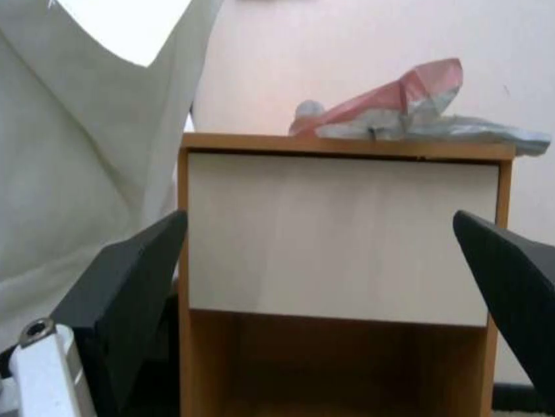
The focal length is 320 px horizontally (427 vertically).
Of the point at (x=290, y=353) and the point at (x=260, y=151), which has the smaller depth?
In this photo, of the point at (x=290, y=353) and the point at (x=260, y=151), the one closer to the camera is the point at (x=260, y=151).
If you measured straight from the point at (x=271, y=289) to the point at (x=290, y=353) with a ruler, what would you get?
The segment joining the point at (x=271, y=289) and the point at (x=290, y=353) has a length of 0.361 metres.
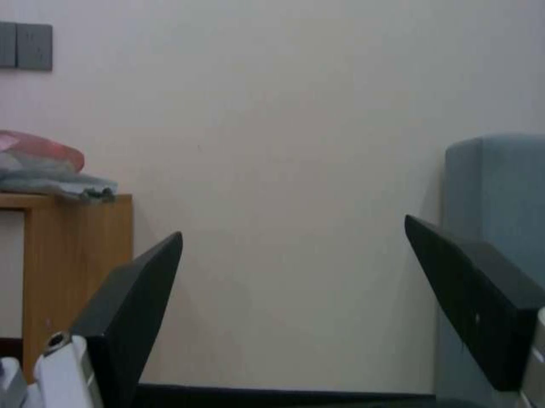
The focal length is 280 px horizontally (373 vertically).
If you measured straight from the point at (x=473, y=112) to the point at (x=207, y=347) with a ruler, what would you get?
The segment joining the point at (x=473, y=112) and the point at (x=207, y=347) has a length of 0.882 metres.
